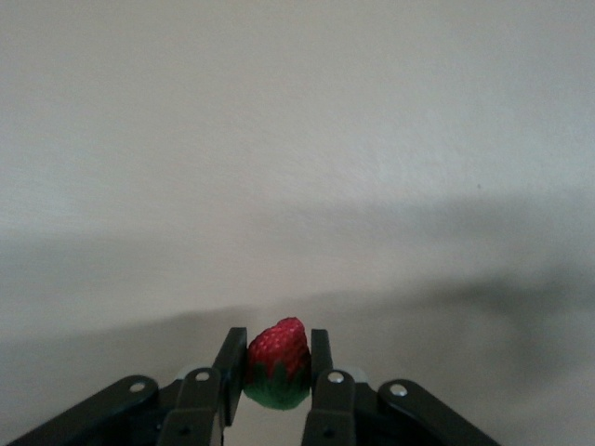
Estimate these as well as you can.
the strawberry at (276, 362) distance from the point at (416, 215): 155 mm
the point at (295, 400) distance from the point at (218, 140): 149 mm
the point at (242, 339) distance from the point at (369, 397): 60 mm
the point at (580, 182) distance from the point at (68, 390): 382 mm
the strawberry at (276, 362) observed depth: 136 mm
